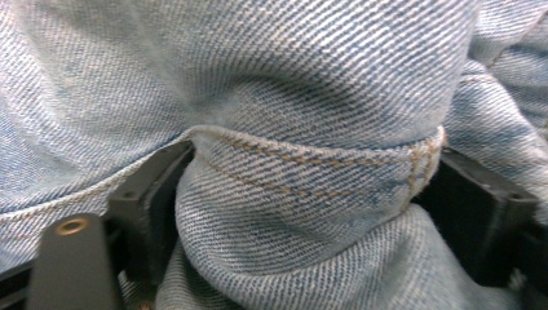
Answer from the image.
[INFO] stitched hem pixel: (304, 194)
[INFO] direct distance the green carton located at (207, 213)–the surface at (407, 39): Not in frame
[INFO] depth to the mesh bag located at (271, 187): No mesh bag in this image
